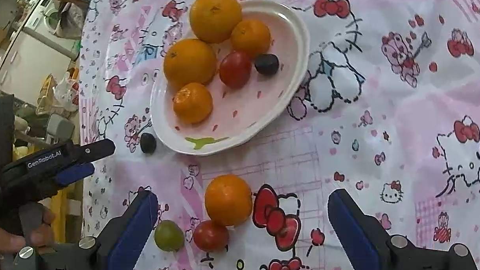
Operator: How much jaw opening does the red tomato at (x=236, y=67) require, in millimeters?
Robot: It measures about 33mm.
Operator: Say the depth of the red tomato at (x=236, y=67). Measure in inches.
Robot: That's 9.4in.
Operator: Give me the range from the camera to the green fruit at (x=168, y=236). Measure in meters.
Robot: 0.213m or so.
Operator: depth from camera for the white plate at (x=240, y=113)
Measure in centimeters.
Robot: It's about 24.4cm away.
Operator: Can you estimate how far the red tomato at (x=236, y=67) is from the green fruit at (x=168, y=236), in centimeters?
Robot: About 18.1cm apart.
